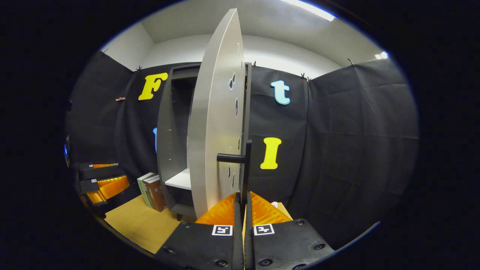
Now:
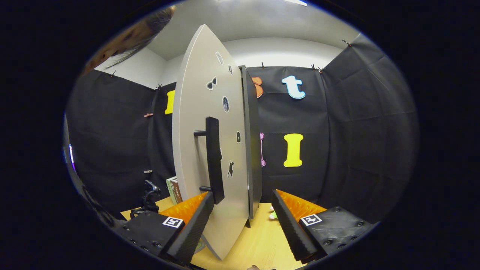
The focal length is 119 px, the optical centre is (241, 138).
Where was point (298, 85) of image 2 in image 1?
[285, 91]
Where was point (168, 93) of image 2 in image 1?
[147, 77]
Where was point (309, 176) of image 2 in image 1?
[282, 179]
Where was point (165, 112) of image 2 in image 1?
[139, 98]
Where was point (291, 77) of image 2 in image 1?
[280, 82]
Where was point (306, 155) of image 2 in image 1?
[282, 159]
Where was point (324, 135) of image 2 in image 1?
[300, 142]
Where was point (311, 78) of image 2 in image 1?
[299, 86]
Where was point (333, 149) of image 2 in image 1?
[307, 155]
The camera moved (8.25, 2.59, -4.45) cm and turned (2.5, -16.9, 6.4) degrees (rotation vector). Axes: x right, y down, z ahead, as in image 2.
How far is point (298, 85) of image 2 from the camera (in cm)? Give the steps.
Same point in image 1: (285, 91)
Lens distortion: too large to triangulate
Depth ≈ 73.6 cm
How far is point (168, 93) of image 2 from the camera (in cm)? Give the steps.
Same point in image 1: (147, 77)
Lens distortion: too large to triangulate
Depth ≈ 91.5 cm
